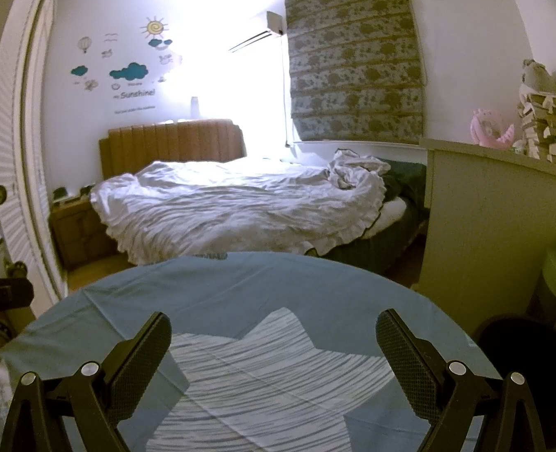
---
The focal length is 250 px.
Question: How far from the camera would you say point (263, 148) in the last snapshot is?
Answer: about 2.77m

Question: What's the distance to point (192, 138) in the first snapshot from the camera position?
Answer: about 2.50m

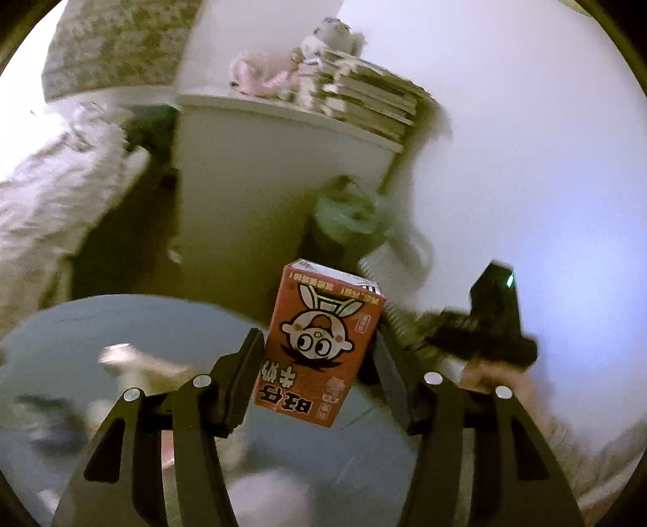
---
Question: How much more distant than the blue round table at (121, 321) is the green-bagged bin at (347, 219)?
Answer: about 0.33m

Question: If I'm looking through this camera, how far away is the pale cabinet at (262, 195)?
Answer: about 0.61m

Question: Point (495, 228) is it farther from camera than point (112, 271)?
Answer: no

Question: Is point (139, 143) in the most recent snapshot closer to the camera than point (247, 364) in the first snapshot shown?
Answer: no

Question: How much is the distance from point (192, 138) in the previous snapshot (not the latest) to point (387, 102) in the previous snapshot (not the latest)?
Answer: about 1.91m

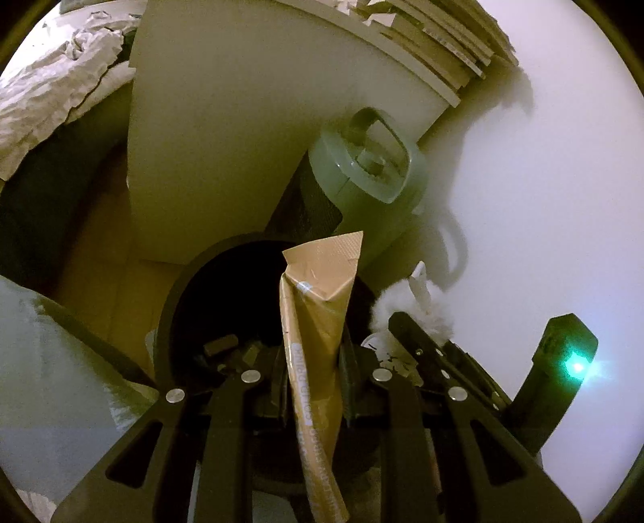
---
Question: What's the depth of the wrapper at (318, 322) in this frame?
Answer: about 0.10m

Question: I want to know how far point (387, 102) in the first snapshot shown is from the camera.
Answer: about 1.65m

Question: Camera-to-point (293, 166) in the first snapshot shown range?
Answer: about 2.26m

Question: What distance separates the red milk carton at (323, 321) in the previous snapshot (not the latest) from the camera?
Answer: about 0.10m

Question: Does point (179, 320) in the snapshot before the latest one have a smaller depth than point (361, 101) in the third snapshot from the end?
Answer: yes

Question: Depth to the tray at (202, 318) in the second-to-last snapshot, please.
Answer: about 0.26m

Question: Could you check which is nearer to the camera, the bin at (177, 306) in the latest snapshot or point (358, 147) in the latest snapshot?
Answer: the bin at (177, 306) in the latest snapshot

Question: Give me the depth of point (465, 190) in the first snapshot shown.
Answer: about 0.51m

